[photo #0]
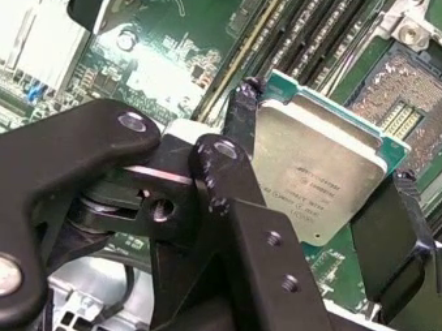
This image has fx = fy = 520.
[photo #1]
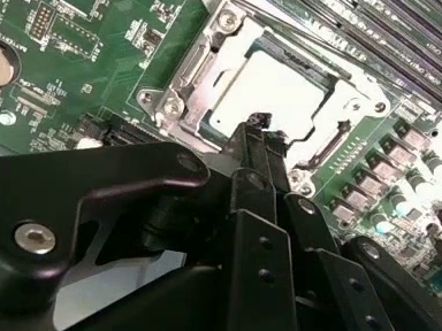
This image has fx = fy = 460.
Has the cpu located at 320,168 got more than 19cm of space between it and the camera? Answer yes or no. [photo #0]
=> no
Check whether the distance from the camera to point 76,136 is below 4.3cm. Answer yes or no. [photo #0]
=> no
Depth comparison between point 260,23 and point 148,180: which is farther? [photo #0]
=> point 260,23
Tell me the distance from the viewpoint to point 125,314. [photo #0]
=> 32.4cm
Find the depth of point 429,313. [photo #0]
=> 10.1cm
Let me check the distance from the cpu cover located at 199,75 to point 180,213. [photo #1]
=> 10.7cm
